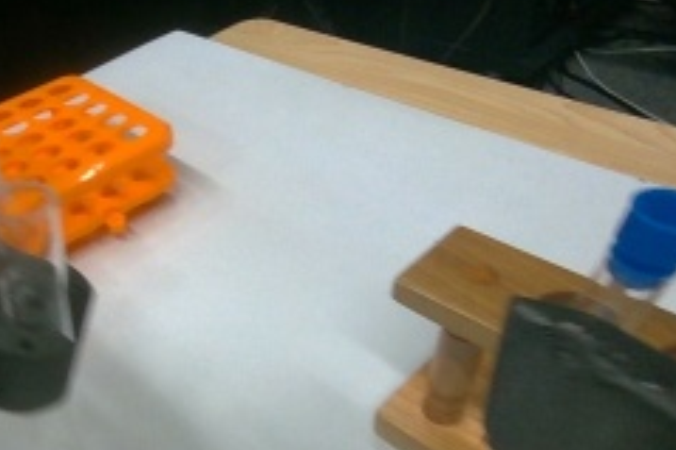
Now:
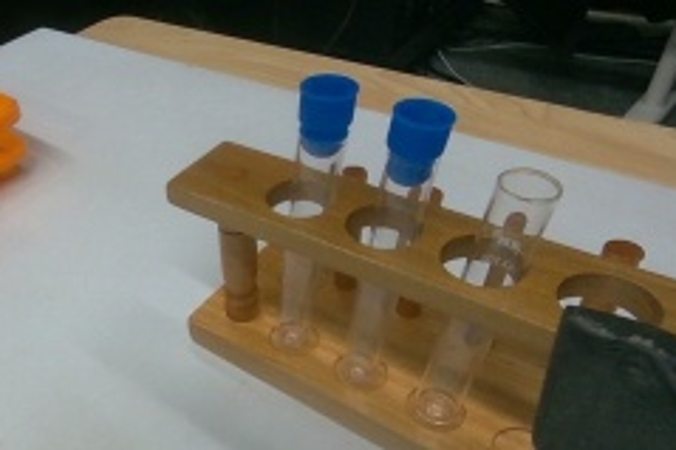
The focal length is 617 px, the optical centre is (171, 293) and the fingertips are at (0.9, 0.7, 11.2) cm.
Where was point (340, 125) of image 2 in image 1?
[673, 262]
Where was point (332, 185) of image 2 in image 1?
[636, 316]
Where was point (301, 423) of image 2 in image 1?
out of view
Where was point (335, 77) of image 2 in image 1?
out of view
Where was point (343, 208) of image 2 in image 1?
[647, 342]
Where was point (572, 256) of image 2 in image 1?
out of view
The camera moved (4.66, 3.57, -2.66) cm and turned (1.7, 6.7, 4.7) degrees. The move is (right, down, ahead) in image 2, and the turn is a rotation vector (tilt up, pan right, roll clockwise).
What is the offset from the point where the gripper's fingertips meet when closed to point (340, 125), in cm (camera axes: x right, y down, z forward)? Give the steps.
Match in image 1: (673, 262)
Lens distortion: small
With the camera's turn undone = (673, 262) rotated by (-1.7, -6.7, -4.7) degrees = (559, 247)
Disparity in x = 559 - 340 = 219 px
Pixels from centre = 559 - 171 = 388 px
Depth = (focal length * move right - pixels from centre * move ahead) / disparity = (617 * 4.66 - 388 * (-2.66)) / 219 = (2875.22 - (-1032.08)) / 219 = 3907.3 / 219 = 17.8 cm
Right of the camera = (x - centre x) * depth / focal length = (340 - 171) * 17.8 / 617 = 4.9 cm
Down from the camera = (y - centre y) * depth / focal length = (125 - 293) * 17.8 / 617 = -4.8 cm
Offset = (right, down, depth) - fingertips = (4.9, -4.8, 17.8) - (0.9, 0.7, 11.2) = (4.0, -5.5, 6.6) cm
Between the fingers? no
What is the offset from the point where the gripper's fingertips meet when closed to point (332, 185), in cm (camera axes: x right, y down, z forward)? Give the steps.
Match in image 1: (636, 316)
Lens distortion: small
With the camera's turn undone = (636, 316) rotated by (-1.7, -6.7, -4.7) degrees = (533, 299)
Disparity in x = 533 - 332 = 201 px
Pixels from centre = 533 - 171 = 362 px
Depth = (focal length * move right - pixels from centre * move ahead) / disparity = (617 * 4.66 - 362 * (-2.66)) / 201 = (2875.22 - (-962.92)) / 201 = 3838.14 / 201 = 19.1 cm
Right of the camera = (x - centre x) * depth / focal length = (332 - 171) * 19.1 / 617 = 5.0 cm
Down from the camera = (y - centre y) * depth / focal length = (185 - 293) * 19.1 / 617 = -3.3 cm
Offset = (right, down, depth) - fingertips = (5.0, -3.3, 19.1) - (0.9, 0.7, 11.2) = (4.1, -4.0, 7.9) cm
Between the fingers? no
